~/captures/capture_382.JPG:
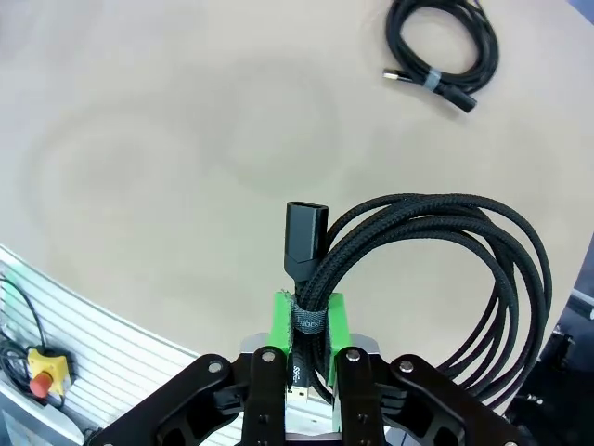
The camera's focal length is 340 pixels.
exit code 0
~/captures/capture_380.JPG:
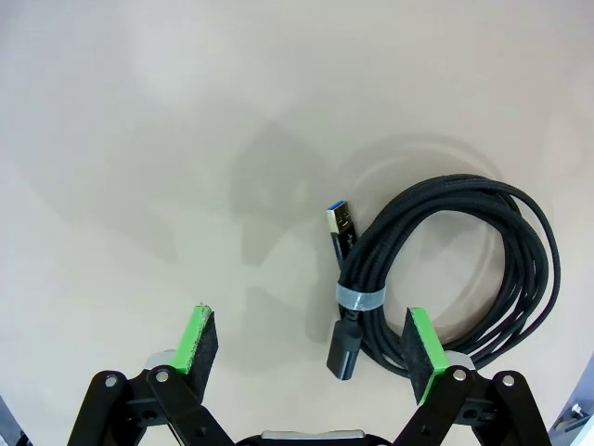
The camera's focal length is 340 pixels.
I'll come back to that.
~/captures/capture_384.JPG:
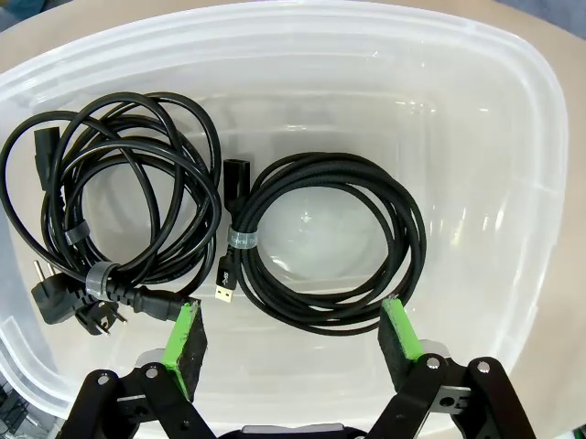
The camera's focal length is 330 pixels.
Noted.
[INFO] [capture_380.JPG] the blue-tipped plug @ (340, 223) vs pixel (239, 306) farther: pixel (239, 306)
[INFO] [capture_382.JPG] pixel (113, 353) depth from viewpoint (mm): 509
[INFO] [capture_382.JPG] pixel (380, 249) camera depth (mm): 322
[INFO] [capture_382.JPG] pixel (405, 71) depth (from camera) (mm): 284
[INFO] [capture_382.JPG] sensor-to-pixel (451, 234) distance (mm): 128
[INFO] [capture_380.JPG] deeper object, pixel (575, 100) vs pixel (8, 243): pixel (8, 243)
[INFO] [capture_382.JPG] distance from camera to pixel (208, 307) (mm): 334
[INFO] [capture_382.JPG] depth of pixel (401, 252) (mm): 322
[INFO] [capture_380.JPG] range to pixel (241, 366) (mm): 198
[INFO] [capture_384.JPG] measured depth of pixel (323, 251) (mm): 240
